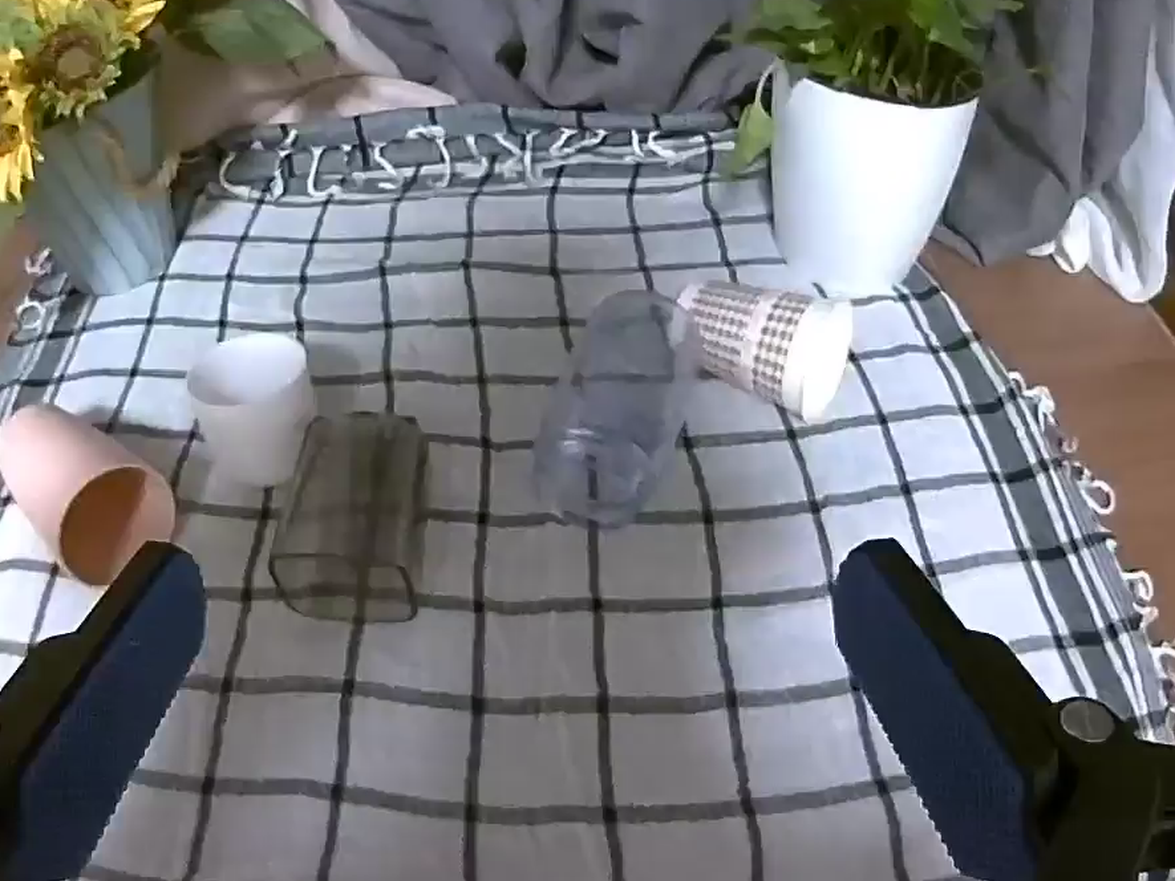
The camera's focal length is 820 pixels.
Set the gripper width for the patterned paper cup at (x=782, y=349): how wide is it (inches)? Something like 2 inches.
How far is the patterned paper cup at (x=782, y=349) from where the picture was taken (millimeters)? 427 millimeters.
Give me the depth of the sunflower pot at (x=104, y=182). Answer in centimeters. Its depth is about 52 centimeters.
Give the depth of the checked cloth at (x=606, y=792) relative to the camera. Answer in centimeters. About 30 centimeters.
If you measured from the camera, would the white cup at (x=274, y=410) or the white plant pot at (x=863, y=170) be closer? The white cup is nearer.
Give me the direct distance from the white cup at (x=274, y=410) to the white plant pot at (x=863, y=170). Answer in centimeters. ~37 centimeters
